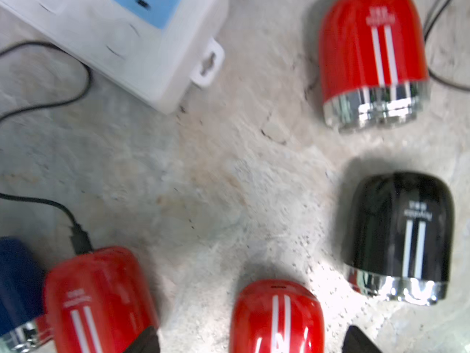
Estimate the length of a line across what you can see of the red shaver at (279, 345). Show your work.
Real size ~ 5.3 cm
Edge pixels: (229, 344), (324, 347)
Size in the image = sqrt((324 - 229)**2 + (347 - 344)**2) = 95 px
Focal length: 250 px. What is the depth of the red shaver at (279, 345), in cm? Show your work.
Distance = focal length * real size / size in the image = 250 * 5.3 / 95 = 13.9 cm
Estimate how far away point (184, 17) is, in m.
0.131
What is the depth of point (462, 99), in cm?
16.1
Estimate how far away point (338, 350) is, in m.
0.166
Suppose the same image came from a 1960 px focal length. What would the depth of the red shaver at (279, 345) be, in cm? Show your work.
Distance = focal length * real size / size in the image = 1960 * 5.3 / 95 = 109.3 cm
